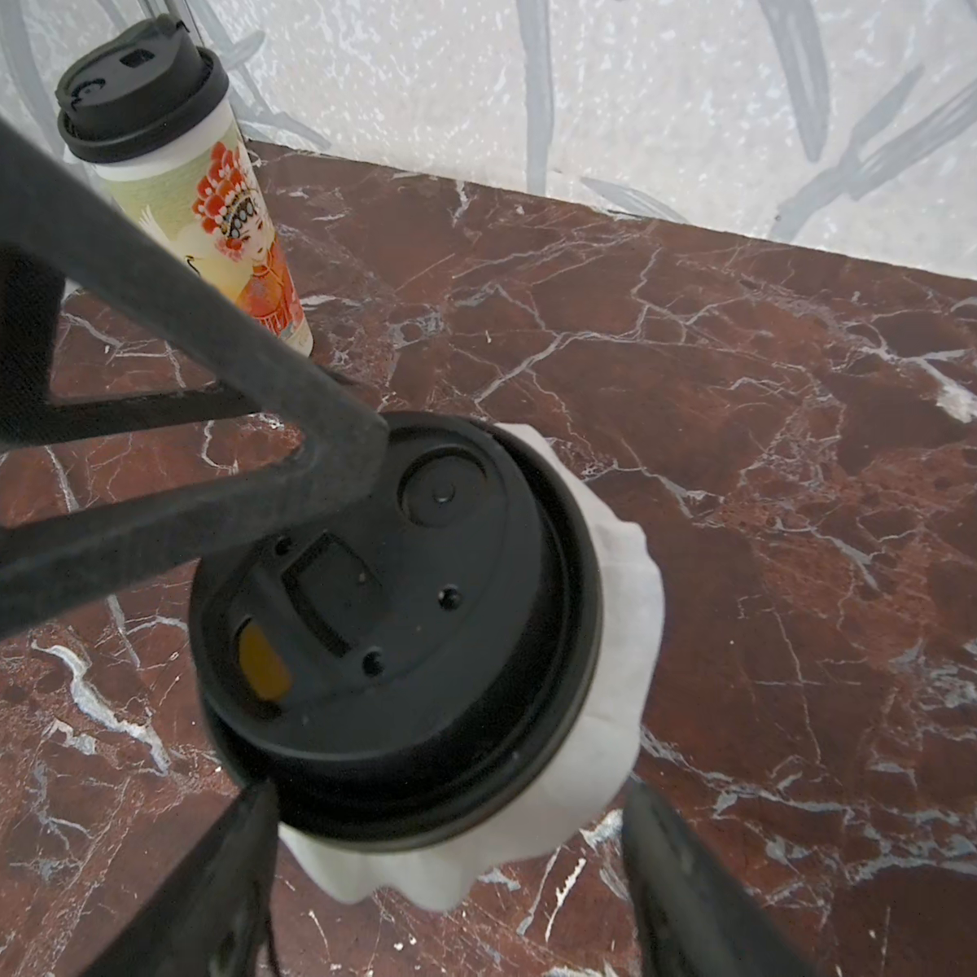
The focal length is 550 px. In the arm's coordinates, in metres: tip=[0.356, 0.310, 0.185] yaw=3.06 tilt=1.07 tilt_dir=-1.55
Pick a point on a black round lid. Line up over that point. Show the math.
Black round lid: at (395, 636)
Spot straight below the gripper: (452, 809)
Offset right in the image ≈ -0.009 m
Offset up in the image ≈ 0.026 m
Image right, in the arm's axes = (cos(yaw), sin(yaw)) = (cos(3.06), sin(3.06)) = (-0.997, 0.082)
Image up, in the arm's axes = (-sin(yaw), cos(yaw)) = (-0.082, -0.997)
Move = offset right · image right + offset up · image up = -0.009 · (-0.997, 0.082) + 0.026 · (-0.082, -0.997) = (0.007, -0.027) m
Goal = tip + move = (0.356, 0.310) + (0.007, -0.027) = (0.363, 0.283) m
Distance to move = √(0.007² + (-0.027)²) = 0.028 m
Lined up to begin with (within 0.02 m)? 0.028 ≥ 0.02, so no
